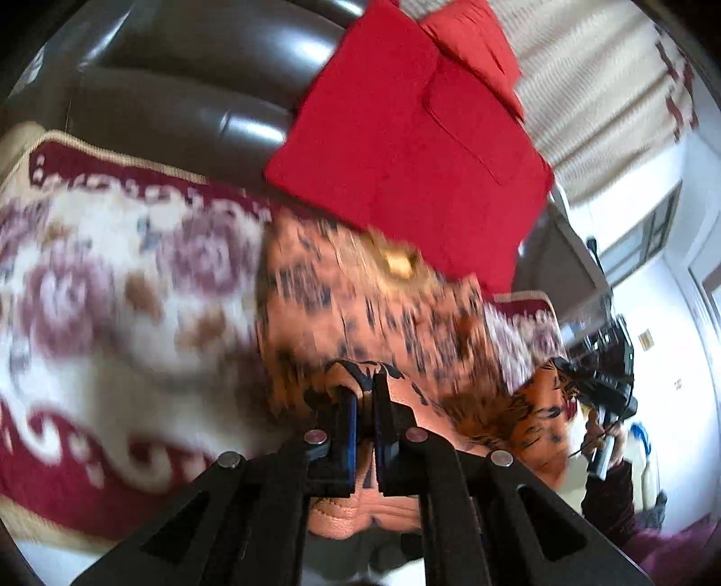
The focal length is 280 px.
**What depth does the camera see the surface at [546, 241] at?**
1095 mm.

**Which of these is closer to the viewer: the surface at [197, 215] or the surface at [424, 308]?**
The surface at [197, 215].

**Find the distance between the surface at [309, 247] and the camera.**
336 mm.

**Could you check if the surface at [451, 245] is closer to the camera than 1000 mm?**
Yes.

**Say whether the surface at [182, 179] sits closer to the lens than the surface at [231, 370] does.**
No.

